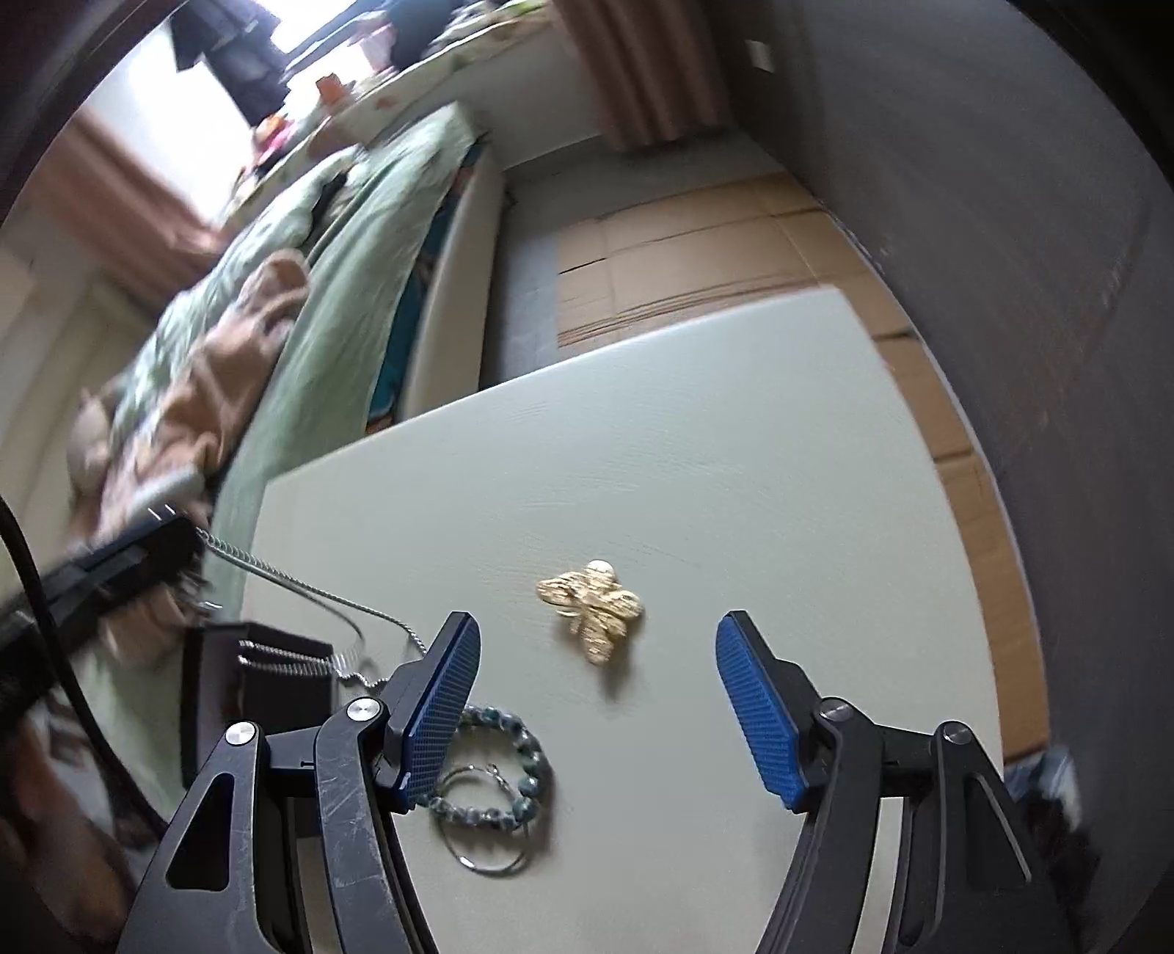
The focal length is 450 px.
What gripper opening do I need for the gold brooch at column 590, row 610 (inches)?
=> 1.4 in.
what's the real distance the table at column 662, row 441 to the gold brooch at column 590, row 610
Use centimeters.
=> 7.8 cm.
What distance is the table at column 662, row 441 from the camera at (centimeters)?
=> 19.4 cm.
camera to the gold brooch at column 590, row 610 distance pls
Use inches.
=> 6.8 in.
